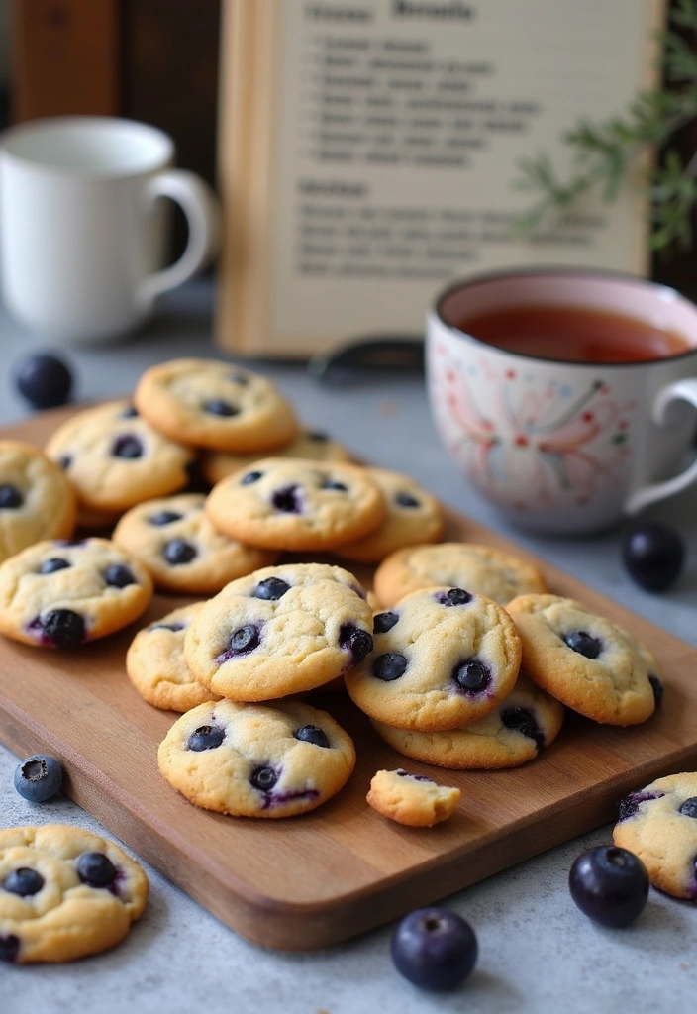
(1) Could a parallel gripper set to 5 centimetres close around the loose blueberry at (435, 949)? (Y/N)
Solution: Y
(2) For my lab report, what is the width of the mug handle at (196, 222)? Round it. Answer in a sentence.
Solution: I'd say 3 centimetres.
(3) Determine the length of the mug handle at (196, 222). Round it. Tell me briefly.
Solution: Roughly 6 centimetres at its longest.
(4) Depth to the mug handle at (196, 222), please. Round it. Tell me briefly.
Solution: Roughly 85 centimetres.
